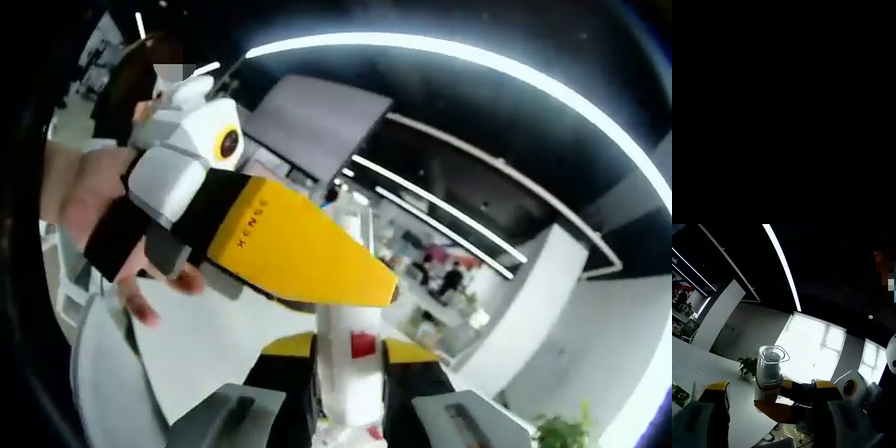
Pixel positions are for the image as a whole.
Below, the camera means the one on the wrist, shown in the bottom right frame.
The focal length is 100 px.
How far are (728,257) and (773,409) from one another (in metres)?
3.00

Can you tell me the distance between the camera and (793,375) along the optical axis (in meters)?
2.38

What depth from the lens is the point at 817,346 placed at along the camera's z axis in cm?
250.0

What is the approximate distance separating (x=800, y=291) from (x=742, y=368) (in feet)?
7.31

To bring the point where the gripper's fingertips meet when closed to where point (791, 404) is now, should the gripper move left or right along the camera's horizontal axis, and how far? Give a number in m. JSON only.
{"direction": "right", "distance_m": 0.129}

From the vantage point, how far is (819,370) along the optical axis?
7.388 feet

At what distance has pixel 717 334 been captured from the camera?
8.555 ft

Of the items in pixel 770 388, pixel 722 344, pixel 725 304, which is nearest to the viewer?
pixel 770 388

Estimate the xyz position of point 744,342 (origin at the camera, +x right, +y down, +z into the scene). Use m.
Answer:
(-1.243, 0.204, 2.978)

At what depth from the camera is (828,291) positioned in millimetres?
1907

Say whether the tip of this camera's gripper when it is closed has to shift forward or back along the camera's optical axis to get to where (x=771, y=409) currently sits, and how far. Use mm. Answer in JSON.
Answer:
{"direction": "back", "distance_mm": 29}

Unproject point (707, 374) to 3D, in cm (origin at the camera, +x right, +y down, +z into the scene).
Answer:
(-59.8, 31.1, 56.8)

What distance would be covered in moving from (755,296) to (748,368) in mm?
3068

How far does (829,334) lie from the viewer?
254.2cm

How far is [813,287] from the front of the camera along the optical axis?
2032mm

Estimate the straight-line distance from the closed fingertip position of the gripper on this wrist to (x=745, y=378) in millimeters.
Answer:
1052

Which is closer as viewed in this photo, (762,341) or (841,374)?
(841,374)

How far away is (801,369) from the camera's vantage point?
2385 millimetres

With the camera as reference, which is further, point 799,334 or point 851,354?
point 799,334

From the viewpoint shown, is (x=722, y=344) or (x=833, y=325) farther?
(x=722, y=344)

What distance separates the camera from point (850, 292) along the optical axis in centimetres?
156.4

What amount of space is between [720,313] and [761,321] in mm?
1375

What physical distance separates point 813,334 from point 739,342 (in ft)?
7.55

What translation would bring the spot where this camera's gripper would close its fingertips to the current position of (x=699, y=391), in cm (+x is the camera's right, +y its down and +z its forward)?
(-28.0, 15.6, 9.2)

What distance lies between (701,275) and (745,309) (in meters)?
3.18

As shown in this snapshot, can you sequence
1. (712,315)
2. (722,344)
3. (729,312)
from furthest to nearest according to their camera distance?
(722,344), (729,312), (712,315)

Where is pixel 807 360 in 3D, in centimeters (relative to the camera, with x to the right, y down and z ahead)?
(60.4, 62.3, 243.8)
